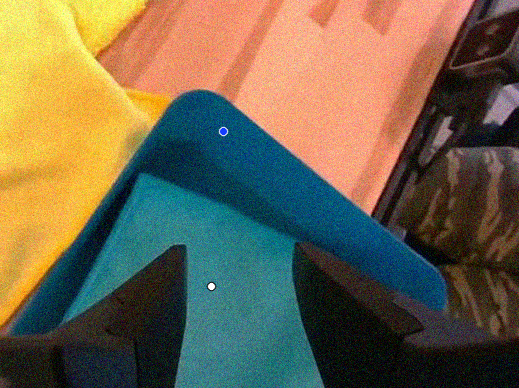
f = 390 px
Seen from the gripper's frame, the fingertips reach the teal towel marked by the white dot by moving 0.2in left, 3.1in down and 4.2in forward.
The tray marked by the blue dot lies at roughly 8.0in from the camera.
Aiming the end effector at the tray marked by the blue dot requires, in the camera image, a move up.
